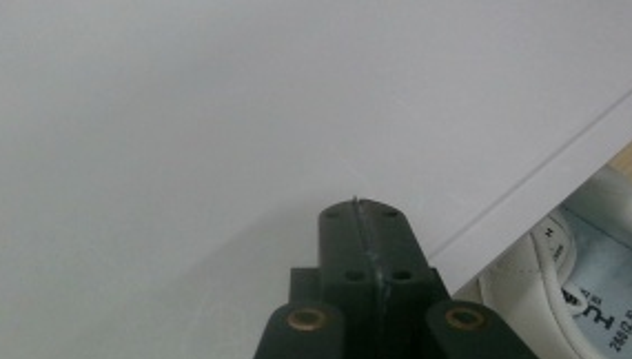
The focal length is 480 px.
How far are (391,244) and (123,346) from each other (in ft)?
0.23

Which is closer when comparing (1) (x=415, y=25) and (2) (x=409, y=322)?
(2) (x=409, y=322)

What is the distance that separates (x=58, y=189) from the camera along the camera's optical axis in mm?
128

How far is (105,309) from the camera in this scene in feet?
0.38

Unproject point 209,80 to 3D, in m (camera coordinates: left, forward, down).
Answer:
(0.032, 0.145, -0.029)

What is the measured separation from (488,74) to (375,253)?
8.4 cm

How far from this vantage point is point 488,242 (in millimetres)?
121

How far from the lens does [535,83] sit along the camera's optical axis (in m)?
0.14

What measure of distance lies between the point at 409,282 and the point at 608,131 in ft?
0.30

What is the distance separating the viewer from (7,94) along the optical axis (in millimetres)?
142

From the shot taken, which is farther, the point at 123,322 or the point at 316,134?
the point at 316,134

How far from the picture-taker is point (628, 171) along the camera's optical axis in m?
0.32

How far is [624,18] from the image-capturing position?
5.86 inches

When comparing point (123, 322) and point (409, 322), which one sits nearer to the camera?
point (409, 322)

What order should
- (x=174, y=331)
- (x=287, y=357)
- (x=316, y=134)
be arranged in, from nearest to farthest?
(x=287, y=357) → (x=174, y=331) → (x=316, y=134)

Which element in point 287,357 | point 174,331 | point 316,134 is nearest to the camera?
point 287,357

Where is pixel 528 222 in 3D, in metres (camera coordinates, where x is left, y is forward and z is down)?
(-0.054, 0.122, 0.011)

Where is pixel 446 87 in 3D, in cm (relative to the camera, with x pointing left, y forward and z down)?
(-3.8, 14.2, -2.6)

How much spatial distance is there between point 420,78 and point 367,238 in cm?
7.1

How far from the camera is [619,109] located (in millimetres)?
135

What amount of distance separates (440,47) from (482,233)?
0.06 meters

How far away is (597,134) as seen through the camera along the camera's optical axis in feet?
0.43

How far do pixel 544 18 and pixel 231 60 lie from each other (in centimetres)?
9.7
